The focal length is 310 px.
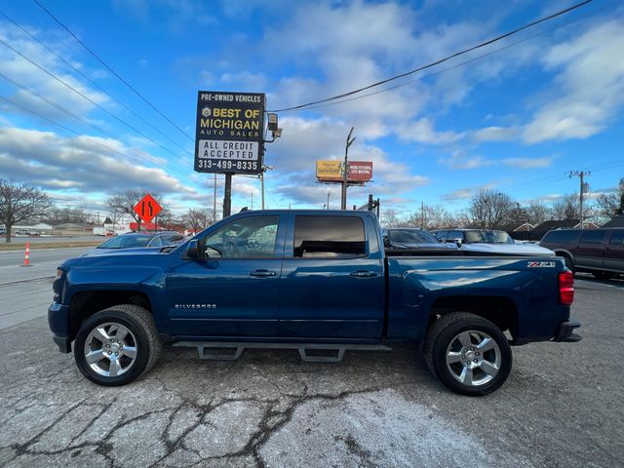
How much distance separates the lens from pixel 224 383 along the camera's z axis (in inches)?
127

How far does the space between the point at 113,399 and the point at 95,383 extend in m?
0.45

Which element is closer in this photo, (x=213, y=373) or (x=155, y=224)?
(x=213, y=373)

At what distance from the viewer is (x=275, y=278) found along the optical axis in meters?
3.17

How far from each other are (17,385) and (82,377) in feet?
1.82

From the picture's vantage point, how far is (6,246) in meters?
28.8

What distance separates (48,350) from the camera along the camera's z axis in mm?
4047

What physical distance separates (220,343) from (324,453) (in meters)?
1.55

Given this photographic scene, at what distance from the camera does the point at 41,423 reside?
8.38 ft

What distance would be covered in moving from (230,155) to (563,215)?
89201 millimetres

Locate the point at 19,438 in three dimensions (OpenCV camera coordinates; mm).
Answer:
(-2269, 1582, 2367)

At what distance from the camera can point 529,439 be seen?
7.98 feet

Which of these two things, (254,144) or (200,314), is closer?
(200,314)

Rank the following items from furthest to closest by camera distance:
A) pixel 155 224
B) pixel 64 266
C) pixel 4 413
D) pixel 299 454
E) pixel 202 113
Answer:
pixel 155 224
pixel 202 113
pixel 64 266
pixel 4 413
pixel 299 454

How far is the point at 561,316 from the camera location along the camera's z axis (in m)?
3.12

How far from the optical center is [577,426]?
8.47 feet

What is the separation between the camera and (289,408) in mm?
2793

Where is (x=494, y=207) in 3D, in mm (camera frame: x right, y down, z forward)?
(35978, -5277, 60156)

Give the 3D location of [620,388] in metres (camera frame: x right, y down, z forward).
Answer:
(3.23, 1.62, 3.20)

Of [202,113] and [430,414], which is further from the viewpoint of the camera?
[202,113]

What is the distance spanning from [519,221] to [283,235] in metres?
77.5

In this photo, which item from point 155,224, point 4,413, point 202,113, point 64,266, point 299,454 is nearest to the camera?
point 299,454

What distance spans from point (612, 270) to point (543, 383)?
948 cm
